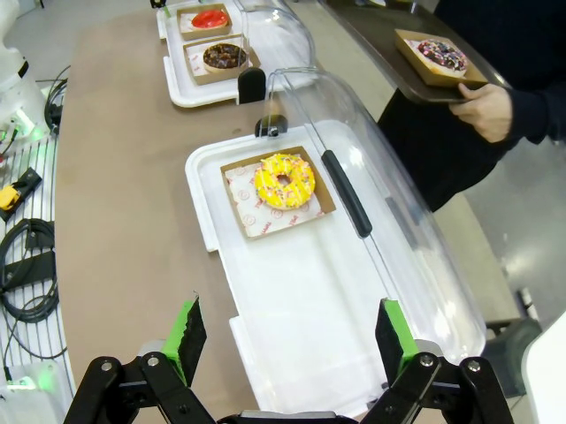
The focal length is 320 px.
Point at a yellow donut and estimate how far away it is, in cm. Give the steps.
Location: (284, 196)
Endpoints: (255, 181), (314, 181)
Span in the image = 314 - 255 = 59 px
Actual span ≈ 9.1 cm
Distance = focal length * actual span / span in the image = 320 * 9.1 / 59 = 49.4 cm
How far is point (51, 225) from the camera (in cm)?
58.2
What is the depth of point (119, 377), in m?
0.09
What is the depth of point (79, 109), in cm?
56.5
